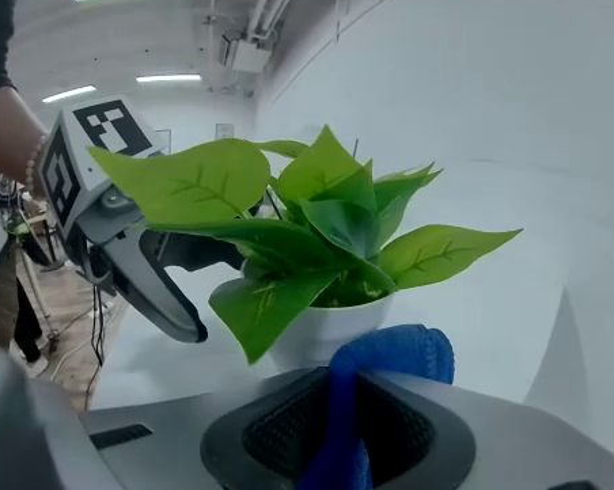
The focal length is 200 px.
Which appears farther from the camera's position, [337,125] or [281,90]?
[281,90]

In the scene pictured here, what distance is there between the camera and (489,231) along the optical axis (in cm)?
53.2

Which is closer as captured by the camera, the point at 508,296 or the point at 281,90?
the point at 508,296

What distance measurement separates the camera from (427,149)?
758 millimetres

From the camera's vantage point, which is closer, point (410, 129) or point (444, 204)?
point (444, 204)

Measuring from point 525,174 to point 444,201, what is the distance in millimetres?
320

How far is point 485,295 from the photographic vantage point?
533 mm

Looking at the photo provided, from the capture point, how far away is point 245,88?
14.037 ft

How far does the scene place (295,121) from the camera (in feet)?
7.299

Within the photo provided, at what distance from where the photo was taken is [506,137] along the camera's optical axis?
0.446m

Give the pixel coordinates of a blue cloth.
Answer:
(348, 433)

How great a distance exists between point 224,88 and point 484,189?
564.9cm

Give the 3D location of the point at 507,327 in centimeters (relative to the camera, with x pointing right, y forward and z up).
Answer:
(65.0, 44.7, -26.8)

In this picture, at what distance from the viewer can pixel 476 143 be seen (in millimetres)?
550

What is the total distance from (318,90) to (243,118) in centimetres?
384.5

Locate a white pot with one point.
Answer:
(340, 325)

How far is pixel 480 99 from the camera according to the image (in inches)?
19.72

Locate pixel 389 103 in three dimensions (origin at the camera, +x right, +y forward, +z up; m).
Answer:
(0.399, 0.931, 0.762)

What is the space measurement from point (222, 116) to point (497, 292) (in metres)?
5.812
